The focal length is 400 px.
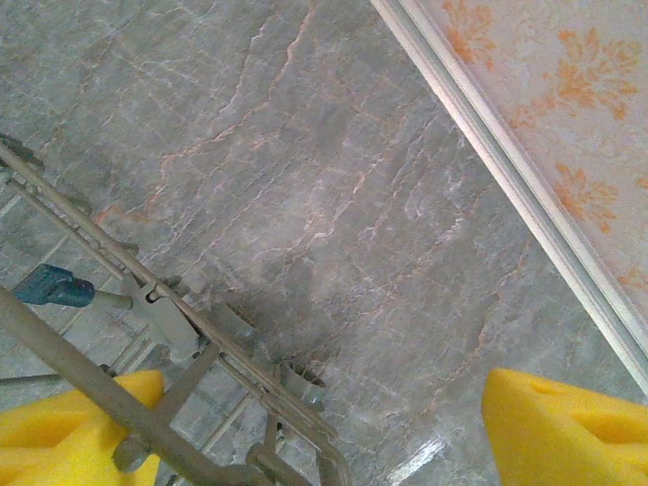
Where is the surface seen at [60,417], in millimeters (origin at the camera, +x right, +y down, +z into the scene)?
(-48, 32, 70)

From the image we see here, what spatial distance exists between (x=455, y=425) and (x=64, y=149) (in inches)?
10.92

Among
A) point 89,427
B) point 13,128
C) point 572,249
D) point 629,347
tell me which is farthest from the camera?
point 572,249

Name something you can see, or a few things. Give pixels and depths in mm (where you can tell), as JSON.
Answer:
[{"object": "metal strip", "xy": [506, 191], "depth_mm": 249}, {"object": "rack corner wire", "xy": [326, 446]}]

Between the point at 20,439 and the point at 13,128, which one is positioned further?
the point at 13,128

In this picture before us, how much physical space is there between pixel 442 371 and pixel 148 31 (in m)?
0.266

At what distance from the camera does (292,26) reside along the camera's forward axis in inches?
9.48

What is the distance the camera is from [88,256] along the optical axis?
0.220m

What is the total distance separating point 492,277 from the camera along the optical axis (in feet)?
0.794

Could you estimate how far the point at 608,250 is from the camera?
11.38 inches

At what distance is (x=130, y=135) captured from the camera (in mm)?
227

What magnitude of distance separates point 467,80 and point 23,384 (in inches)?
13.62

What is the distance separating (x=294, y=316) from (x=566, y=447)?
176 millimetres

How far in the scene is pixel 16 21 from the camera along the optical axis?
0.738 feet

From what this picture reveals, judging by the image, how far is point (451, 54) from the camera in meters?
0.300

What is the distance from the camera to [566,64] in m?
0.232

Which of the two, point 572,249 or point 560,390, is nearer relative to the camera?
point 560,390

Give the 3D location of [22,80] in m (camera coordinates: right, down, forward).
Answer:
(-0.174, -0.090, 0.223)
